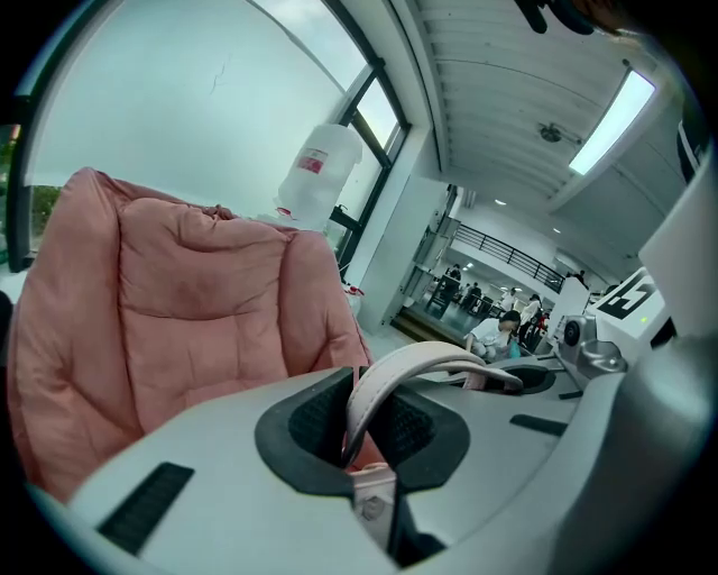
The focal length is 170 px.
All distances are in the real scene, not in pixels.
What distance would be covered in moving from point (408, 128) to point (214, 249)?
8.496 ft

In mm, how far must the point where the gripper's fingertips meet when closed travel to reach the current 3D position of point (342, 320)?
313

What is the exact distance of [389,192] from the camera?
6.059 feet

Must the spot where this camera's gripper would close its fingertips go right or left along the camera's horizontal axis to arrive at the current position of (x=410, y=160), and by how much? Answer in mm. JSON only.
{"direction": "right", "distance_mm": 623}

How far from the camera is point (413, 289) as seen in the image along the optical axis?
2285 millimetres

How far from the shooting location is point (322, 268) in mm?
456

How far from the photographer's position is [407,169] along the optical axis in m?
1.741

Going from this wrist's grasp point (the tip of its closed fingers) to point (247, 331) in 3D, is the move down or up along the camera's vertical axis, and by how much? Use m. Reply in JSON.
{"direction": "down", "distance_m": 0.055}

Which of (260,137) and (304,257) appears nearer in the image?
(304,257)

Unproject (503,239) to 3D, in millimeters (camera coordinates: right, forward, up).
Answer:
(5259, 4927, 1596)

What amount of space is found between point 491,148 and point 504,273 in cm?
520.0

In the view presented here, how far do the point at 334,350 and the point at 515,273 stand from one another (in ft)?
24.662

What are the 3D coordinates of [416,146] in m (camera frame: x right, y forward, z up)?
(0.725, 1.676, 1.674)

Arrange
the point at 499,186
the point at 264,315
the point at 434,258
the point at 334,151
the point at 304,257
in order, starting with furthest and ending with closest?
the point at 499,186
the point at 434,258
the point at 334,151
the point at 304,257
the point at 264,315

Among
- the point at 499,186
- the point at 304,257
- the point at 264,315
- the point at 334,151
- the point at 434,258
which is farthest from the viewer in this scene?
the point at 499,186

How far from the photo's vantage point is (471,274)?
221.95 inches

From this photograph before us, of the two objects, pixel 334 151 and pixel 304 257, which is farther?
pixel 334 151

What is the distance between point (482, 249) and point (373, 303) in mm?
5981

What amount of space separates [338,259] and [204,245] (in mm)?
1896

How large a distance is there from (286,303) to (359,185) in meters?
1.673

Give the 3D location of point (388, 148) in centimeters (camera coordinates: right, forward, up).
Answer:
(38.6, 174.1, 165.3)

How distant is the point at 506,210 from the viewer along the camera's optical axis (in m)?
4.768

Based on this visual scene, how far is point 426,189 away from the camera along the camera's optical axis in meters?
1.649

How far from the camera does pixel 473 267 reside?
5615 millimetres

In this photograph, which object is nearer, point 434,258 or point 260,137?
point 260,137

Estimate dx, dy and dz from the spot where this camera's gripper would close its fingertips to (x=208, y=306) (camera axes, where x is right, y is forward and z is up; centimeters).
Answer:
(-30.7, 16.6, 0.9)

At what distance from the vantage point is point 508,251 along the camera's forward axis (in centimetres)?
504.7
